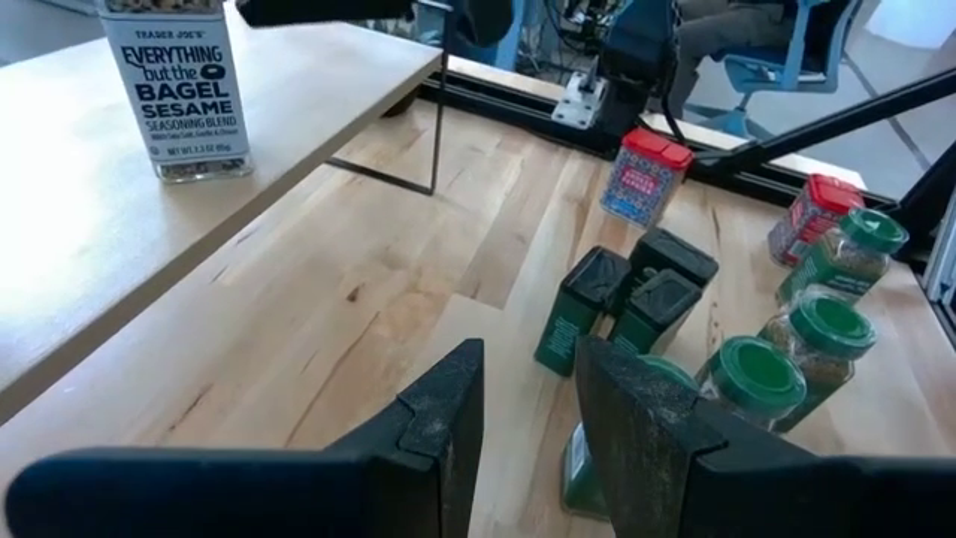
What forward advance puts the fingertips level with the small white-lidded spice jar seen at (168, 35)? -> About 10.7 centimeters along the axis.
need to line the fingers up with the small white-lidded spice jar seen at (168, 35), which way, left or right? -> My answer: left.
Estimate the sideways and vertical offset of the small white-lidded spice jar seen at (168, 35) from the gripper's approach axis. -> It's 13.1 centimeters left and 7.9 centimeters up in the gripper's frame.
